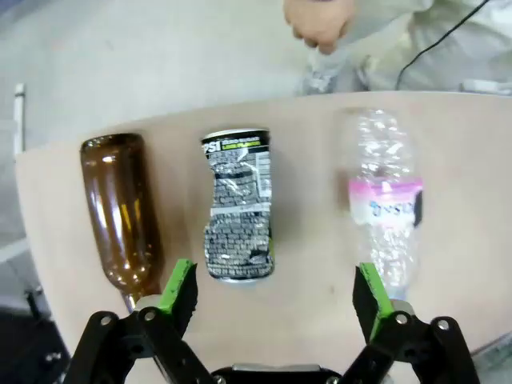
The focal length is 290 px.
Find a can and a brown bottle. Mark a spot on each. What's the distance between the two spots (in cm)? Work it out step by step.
Can: pixel (238, 254), depth ≈ 20.1 cm
Brown bottle: pixel (123, 219), depth ≈ 19.5 cm
Difference in the image plane ≈ 8.7 cm
Depth difference = 20.1 - 19.5 = 0.6 cm
Total distance = sqrt(difference in the image plane^2 + depth difference^2) = sqrt(8.7^2 + 0.6^2) = 8.7 cm
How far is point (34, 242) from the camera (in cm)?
25.8
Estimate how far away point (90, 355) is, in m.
0.07
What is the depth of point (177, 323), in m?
0.11
